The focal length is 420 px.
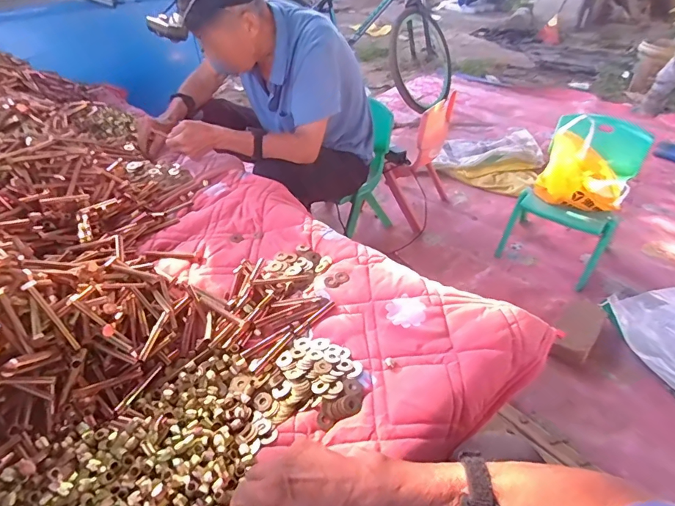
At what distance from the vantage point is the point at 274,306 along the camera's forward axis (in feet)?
2.248

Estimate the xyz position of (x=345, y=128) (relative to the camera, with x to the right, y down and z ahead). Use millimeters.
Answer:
(26, -382, 1289)

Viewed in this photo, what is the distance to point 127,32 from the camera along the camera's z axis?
63.13 inches

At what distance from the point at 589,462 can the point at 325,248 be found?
85.9 cm

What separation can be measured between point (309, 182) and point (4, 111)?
71.7 cm

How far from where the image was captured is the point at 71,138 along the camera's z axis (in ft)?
2.885

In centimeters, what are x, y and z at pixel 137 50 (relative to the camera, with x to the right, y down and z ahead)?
(-79.0, -79.8, 165.8)

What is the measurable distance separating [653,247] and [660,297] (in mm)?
395

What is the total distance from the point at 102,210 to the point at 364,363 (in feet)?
1.975

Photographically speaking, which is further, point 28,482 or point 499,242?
point 499,242

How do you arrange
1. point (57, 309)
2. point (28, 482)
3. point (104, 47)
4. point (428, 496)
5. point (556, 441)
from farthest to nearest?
1. point (104, 47)
2. point (556, 441)
3. point (57, 309)
4. point (28, 482)
5. point (428, 496)

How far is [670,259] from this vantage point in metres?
1.722

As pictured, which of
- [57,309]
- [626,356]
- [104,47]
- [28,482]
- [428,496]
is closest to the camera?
[428,496]

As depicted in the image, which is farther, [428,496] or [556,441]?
[556,441]

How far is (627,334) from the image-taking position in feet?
4.290

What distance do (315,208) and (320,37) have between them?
0.931m

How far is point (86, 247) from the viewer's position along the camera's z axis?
76.1cm

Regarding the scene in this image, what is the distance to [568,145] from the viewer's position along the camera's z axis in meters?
1.424

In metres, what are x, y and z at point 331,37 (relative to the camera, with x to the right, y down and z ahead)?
(-0.016, -0.563, 1.094)

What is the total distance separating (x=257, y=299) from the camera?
693mm

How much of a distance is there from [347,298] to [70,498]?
0.430 metres

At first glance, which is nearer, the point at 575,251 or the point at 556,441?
the point at 556,441

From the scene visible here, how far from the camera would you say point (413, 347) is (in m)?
0.613
